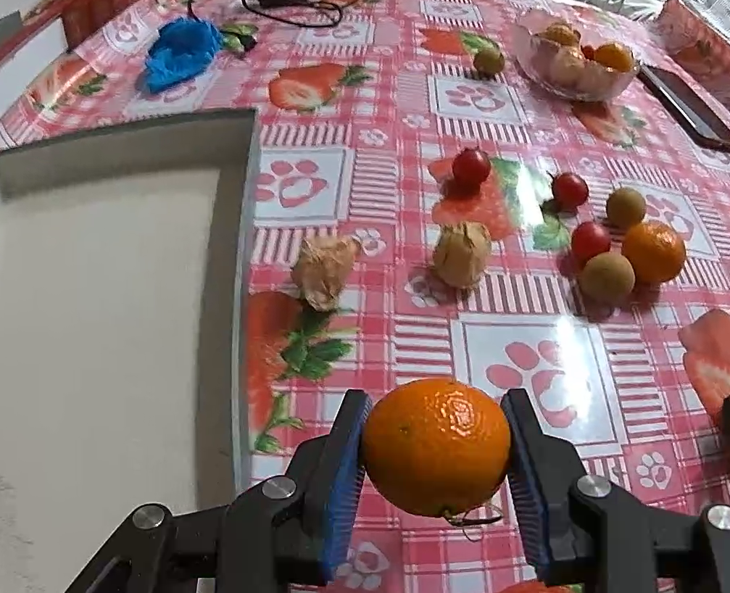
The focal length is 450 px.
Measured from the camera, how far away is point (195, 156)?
0.820 feet

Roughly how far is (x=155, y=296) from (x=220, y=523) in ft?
0.490

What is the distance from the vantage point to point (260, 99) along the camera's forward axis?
30.6cm

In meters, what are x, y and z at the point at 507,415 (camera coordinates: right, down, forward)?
(0.033, 0.029, 0.100)

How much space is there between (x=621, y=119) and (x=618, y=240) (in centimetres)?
17.2

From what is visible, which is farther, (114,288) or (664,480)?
(114,288)

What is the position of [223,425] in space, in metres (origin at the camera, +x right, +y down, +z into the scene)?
(-0.057, 0.050, 0.164)

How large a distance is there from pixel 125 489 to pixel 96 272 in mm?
115

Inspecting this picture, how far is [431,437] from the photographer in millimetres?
90

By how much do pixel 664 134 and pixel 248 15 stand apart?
18.14 inches

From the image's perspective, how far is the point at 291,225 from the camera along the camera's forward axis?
0.757 ft

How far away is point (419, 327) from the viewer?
7.70 inches

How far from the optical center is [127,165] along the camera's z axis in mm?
253

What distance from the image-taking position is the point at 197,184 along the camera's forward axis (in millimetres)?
244

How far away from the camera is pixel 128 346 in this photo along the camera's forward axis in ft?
0.593

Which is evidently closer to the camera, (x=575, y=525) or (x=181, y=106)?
(x=575, y=525)

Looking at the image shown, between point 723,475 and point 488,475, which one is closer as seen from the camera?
point 488,475

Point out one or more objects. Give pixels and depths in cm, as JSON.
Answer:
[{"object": "small green fruit", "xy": [488, 61], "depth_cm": 33.3}, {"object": "blue glove", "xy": [180, 42], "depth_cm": 34.5}, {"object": "dark phone", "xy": [692, 107], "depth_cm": 35.1}, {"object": "white tray", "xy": [68, 304], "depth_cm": 19.2}]
